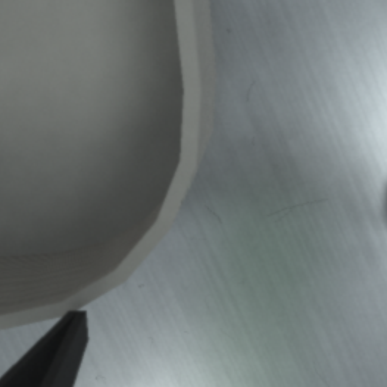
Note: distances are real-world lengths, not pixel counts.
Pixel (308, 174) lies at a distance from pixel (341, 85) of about 2.1 centimetres.
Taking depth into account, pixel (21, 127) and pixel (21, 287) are 3.5 centimetres apart.
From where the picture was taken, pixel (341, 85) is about 12.5 centimetres away.
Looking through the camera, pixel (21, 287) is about 12.2 centimetres away.
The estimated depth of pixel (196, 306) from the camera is 14.3 centimetres.
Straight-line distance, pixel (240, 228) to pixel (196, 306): 2.1 centimetres.
